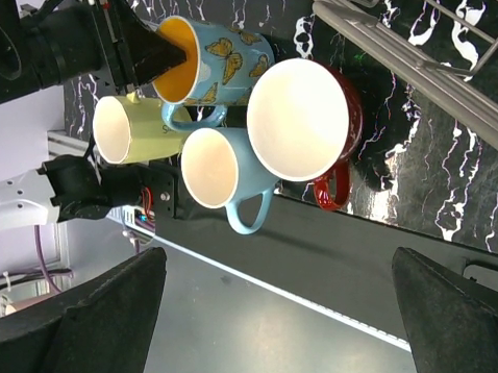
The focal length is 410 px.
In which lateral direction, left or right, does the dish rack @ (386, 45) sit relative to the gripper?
Right.

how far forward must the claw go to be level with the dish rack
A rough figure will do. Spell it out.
Fifteen centimetres.

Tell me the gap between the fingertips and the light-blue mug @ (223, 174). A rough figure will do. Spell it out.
Thirty-one centimetres.

